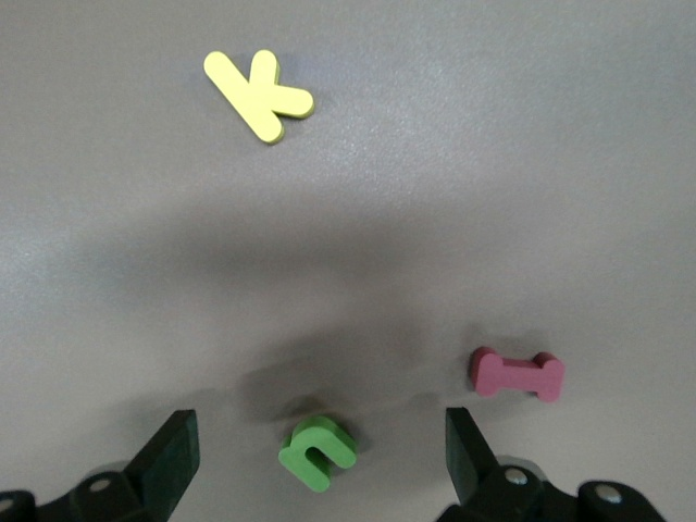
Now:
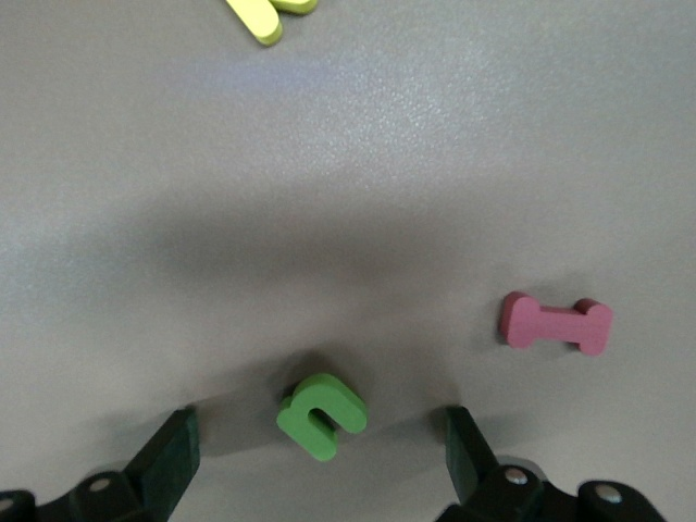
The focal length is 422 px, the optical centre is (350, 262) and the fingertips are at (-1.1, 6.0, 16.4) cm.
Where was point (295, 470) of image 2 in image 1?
[293, 499]
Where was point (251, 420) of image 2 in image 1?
[253, 448]
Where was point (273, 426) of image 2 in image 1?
[274, 460]
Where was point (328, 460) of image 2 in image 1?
[323, 492]
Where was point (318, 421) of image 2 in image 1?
[314, 459]
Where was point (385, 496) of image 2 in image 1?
out of view
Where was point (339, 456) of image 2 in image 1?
[332, 487]
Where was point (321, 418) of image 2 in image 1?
[317, 456]
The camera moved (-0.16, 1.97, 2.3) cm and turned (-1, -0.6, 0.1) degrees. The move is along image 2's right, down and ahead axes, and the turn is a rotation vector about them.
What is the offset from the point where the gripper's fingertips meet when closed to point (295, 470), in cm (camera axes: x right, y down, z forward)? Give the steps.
In image 1: (293, 499)
Lens distortion: small, but there's too little parallax to triangulate reliably
Estimated depth ≈ 14.8 cm
Right of the camera = (x - centre x) × depth / focal length = (295 - 350) × 14.8 / 422 = -1.9 cm
Down from the camera = (y - centre y) × depth / focal length = (470 - 262) × 14.8 / 422 = 7.3 cm
Offset = (right, down, depth) - fingertips = (-1.9, 7.3, 14.8) - (-1.1, 6.0, 16.4) = (-0.8, 1.3, -1.6) cm
Between the fingers? maybe
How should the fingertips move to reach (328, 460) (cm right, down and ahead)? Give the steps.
In image 1: (323, 492)
Lens distortion: small
Corrected for the turn = (323, 492) rotated by (1, 0.6, -0.1) degrees = (328, 482)
Parallax in y = 482 - 460 = 22 px
Pixels from centre = 482 - 262 = 220 px
Depth = (focal length × move down - pixels from centre × move ahead) / parallax = (422 × 1.97 - 220 × 2.3) / 22 = (831.34 - 506) / 22 = 325.34 / 22 = 14.8 cm
Right of the camera = (x - centre x) × depth / focal length = (328 - 350) × 14.8 / 422 = -0.8 cm
Down from the camera = (y - centre y) × depth / focal length = (460 - 262) × 14.8 / 422 = 6.9 cm
Offset = (right, down, depth) - fingertips = (-0.8, 6.9, 14.8) - (-1.1, 6.0, 16.4) = (0.3, 0.9, -1.6) cm
Between the fingers? yes
